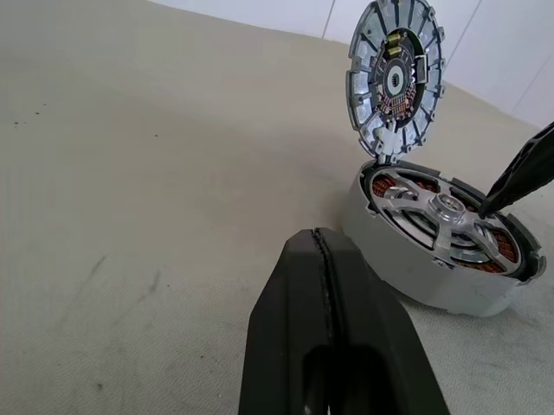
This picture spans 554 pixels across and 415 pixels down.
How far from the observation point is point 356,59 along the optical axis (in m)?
0.164

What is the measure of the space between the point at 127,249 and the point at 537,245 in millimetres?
193

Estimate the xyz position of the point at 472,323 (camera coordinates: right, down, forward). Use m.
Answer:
(0.091, 0.055, 0.161)

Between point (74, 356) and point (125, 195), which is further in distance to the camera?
point (125, 195)

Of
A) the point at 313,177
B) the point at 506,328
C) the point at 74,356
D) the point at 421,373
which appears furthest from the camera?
the point at 313,177

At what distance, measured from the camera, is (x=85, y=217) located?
0.474 feet

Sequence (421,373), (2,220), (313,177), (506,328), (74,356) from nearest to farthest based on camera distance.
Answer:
(421,373) → (74,356) → (2,220) → (506,328) → (313,177)

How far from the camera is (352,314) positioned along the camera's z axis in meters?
0.061

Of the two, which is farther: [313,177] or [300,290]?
[313,177]

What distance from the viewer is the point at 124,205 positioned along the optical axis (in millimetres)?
156

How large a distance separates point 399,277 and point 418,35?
129 mm

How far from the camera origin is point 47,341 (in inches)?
3.99

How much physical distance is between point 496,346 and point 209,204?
0.491 feet

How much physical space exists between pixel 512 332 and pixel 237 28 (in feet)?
1.802

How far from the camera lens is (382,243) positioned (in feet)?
0.515

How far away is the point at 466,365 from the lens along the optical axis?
0.139 metres

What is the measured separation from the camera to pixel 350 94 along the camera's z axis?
0.555 ft

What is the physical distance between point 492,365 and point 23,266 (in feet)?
0.613

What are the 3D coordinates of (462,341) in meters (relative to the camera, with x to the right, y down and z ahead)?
(0.080, 0.059, 0.150)

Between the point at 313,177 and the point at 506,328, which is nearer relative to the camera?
the point at 506,328

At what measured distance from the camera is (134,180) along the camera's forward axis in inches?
6.79

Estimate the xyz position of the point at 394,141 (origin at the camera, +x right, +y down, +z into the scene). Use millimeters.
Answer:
(64, -38, 193)
